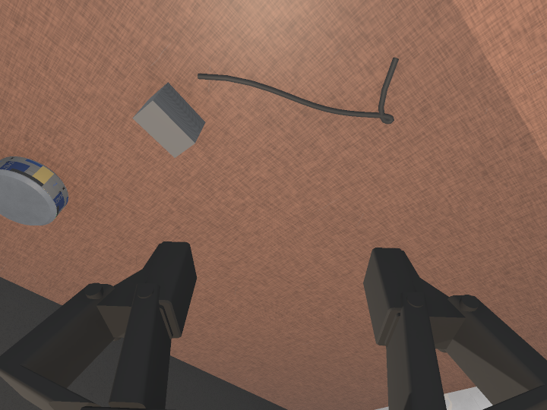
<question>Pick the farther one: the block at 170,121 or the can at 30,191. Tell me briefly.</question>
<answer>The can, I'd say.</answer>
<question>Check whether pixel 78,183 lies at a greater depth than pixel 32,99.</question>
<answer>Yes</answer>
<question>Distance of pixel 431,2 from the lens? A rough figure will do. Answer in a sentence.</question>
<answer>It's about 10 in away.</answer>
<question>What is the true 3D distance from the block at 170,121 to the can at 30,191? A rough figure will do. Tell me briefly.</question>
<answer>8 in</answer>
<question>Is pixel 523,303 nearer the camera than pixel 222,104, or is it the reverse? Answer in a sentence.</question>
<answer>It's pixel 222,104.</answer>
